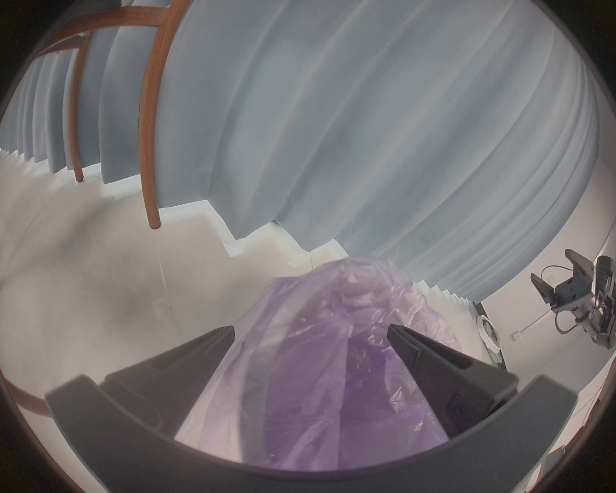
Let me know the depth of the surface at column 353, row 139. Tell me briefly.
Roughly 28.4 centimeters.
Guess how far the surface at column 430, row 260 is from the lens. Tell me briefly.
It's 63.7 centimeters away.
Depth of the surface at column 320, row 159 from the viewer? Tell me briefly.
Approximately 33.6 centimeters.
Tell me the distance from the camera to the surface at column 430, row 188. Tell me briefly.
About 34.5 centimeters from the camera.
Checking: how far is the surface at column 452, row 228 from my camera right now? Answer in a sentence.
The camera is 45.3 centimeters from the surface at column 452, row 228.
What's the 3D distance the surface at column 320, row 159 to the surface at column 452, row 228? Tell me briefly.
Just about 49.7 centimeters.
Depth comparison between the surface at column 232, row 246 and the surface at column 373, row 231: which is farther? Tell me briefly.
the surface at column 373, row 231
